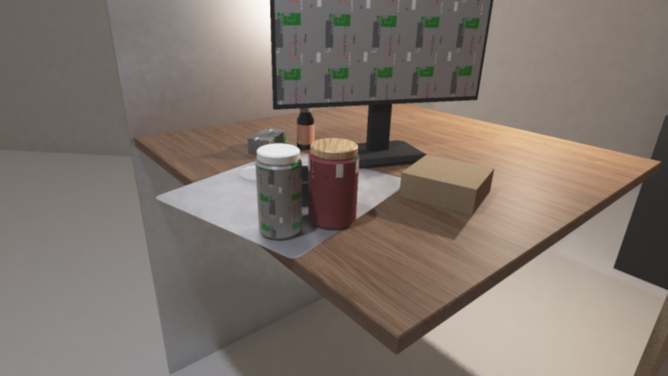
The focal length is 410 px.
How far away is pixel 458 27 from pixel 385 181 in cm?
44.1

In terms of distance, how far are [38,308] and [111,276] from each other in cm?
32.1

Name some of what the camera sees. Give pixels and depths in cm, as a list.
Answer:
- bottle (305, 129): 109.7 cm
- jar (333, 183): 67.2 cm
- monitor (377, 60): 98.6 cm
- box (446, 183): 78.2 cm

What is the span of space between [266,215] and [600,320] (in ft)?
6.141

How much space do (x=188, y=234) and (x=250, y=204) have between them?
0.699 meters

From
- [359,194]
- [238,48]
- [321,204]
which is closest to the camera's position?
[321,204]

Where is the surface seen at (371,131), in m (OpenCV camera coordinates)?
(0.097, -0.145, 1.064)

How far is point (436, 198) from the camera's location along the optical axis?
0.803m

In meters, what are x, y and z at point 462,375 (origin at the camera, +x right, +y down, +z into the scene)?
(0.486, 0.709, 1.564)

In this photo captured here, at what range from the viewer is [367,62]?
98.0cm

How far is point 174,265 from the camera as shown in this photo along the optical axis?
139.9 centimetres

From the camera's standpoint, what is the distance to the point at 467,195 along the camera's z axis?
0.767 meters

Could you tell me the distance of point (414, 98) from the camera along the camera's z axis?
1058 millimetres

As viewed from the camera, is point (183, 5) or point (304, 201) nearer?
point (304, 201)

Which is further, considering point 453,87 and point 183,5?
point 183,5

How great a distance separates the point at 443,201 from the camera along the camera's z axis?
31.37 inches

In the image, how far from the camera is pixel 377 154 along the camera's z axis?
3.482 feet

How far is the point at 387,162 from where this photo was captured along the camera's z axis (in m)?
1.010
